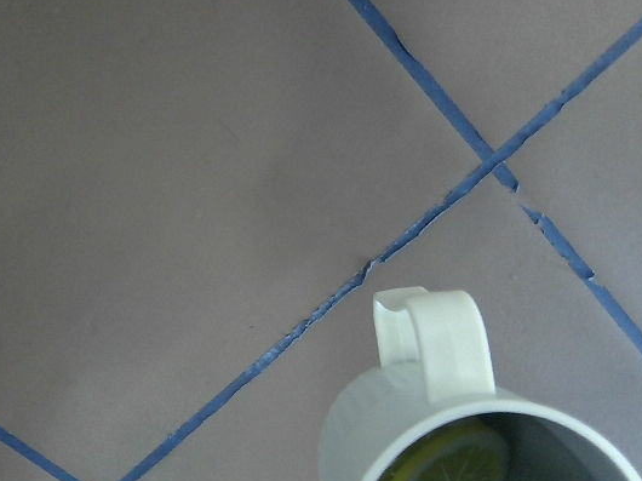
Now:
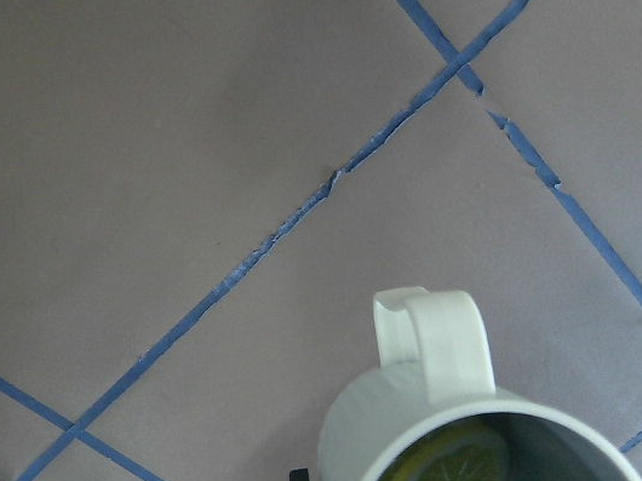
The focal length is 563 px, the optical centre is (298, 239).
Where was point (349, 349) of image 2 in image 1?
hidden
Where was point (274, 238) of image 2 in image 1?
[307, 323]
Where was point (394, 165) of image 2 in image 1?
[427, 256]
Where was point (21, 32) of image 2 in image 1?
[73, 128]
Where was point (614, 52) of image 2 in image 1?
out of view
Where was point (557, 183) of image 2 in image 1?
[591, 276]
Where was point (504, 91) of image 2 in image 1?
[539, 188]
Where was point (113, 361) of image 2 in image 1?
[143, 437]
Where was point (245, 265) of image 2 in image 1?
[277, 349]
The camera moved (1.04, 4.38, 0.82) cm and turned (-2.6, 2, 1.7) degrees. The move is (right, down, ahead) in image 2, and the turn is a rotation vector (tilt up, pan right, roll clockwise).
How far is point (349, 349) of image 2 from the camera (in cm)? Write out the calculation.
Match in image 1: hidden, so can't triangulate
Depth by eye ≈ 44.9 cm
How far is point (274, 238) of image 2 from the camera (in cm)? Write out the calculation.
Match in image 1: (307, 323)
Lens distortion: small
Without the rotation = (307, 323) rotated by (2.6, -2, -1.7) degrees = (289, 297)
Shift in y = 297 - 238 = 59 px
Pixels from centre = 297 - 239 = 58 px
Depth = (focal length × move down - pixels from centre × move ahead) / shift = (563 × 4.38 - 58 × 0.82) / 59 = (2465.94 - 47.56) / 59 = 2418.38 / 59 = 41.0 cm
